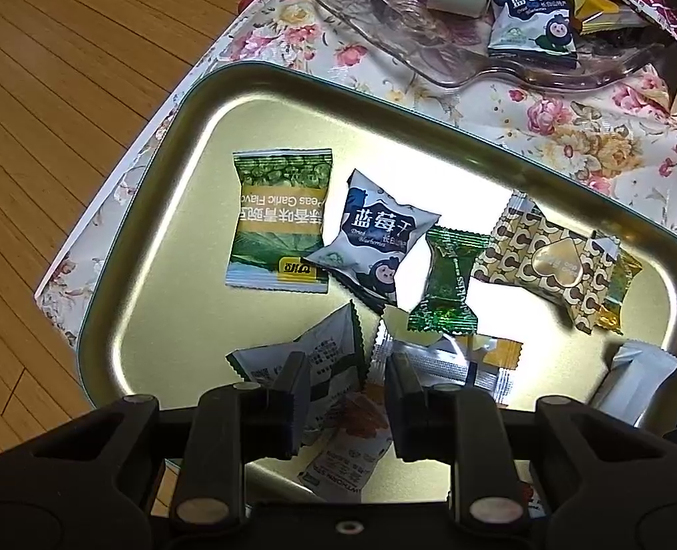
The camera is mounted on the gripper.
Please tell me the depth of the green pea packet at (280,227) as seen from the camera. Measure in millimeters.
Roughly 244 millimeters from the viewpoint.
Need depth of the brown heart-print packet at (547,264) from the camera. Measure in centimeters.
Somewhere near 23.5 centimeters.
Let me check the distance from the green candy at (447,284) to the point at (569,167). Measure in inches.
I'd say 3.6 inches.
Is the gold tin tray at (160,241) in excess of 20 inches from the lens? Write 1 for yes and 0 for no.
0
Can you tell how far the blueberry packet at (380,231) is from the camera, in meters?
Somewhere near 0.227 meters.
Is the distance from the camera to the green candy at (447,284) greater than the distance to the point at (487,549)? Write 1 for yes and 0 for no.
1
